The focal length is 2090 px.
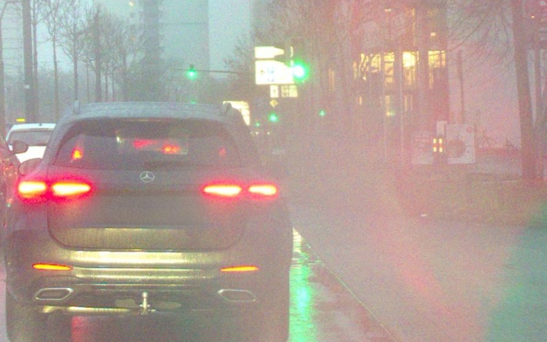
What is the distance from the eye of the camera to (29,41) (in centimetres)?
1278

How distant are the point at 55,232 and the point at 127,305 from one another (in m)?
0.62

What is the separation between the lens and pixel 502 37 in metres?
31.9

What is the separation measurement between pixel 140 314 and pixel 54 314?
527mm

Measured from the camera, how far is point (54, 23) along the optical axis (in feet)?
41.4

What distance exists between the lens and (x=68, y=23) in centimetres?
1267

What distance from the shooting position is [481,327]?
1488 cm

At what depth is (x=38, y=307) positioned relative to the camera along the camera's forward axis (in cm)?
1263

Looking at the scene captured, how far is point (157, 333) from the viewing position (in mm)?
12723

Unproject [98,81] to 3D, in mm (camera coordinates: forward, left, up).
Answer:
(12728, 1068, 542)

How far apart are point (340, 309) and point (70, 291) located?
1648 mm

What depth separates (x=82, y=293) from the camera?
1265 centimetres

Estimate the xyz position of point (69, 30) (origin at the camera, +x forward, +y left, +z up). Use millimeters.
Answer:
(12665, 1237, 847)

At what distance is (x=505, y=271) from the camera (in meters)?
20.0

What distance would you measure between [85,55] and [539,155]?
80.6 feet

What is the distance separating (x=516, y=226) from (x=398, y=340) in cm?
1414

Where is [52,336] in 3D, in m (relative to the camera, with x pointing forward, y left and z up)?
(12.66, 1.34, -1.00)

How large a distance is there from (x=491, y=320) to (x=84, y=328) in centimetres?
377
